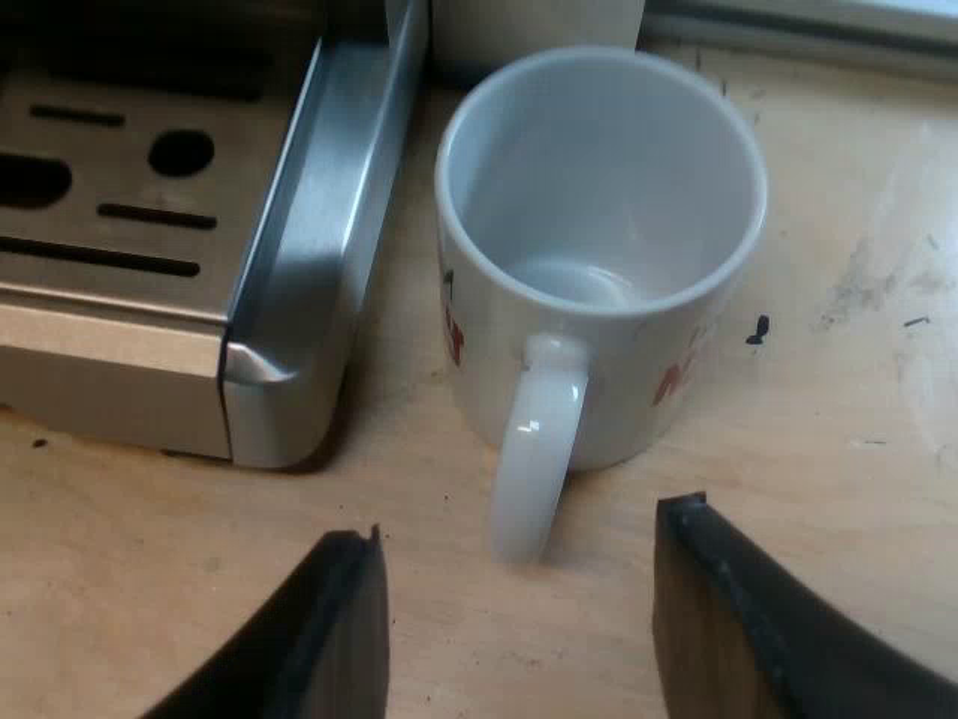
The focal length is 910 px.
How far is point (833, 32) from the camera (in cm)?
36.5
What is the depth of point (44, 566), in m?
0.27
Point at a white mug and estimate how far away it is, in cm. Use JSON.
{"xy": [599, 240], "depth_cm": 30.4}
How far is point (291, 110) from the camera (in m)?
0.28
